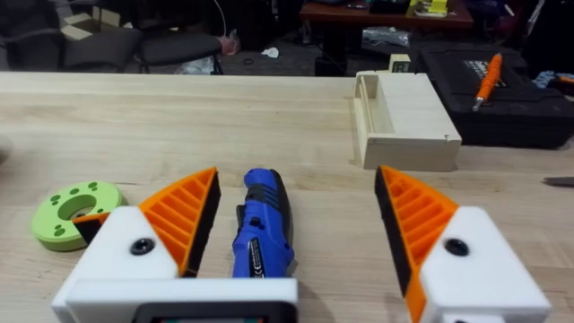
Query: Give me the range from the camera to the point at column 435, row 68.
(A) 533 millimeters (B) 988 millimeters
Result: A
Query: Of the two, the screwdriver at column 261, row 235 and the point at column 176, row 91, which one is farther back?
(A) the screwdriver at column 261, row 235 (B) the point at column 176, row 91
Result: B
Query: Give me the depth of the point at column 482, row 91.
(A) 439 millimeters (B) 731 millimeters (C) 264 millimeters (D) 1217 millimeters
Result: A
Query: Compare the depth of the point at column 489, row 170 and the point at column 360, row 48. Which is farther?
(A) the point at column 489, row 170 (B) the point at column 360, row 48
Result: B
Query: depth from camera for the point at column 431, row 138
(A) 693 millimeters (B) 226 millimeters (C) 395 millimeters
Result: C
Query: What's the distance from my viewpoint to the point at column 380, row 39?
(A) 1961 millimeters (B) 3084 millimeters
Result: B
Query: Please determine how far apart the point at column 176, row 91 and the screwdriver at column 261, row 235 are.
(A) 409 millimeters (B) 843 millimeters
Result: A
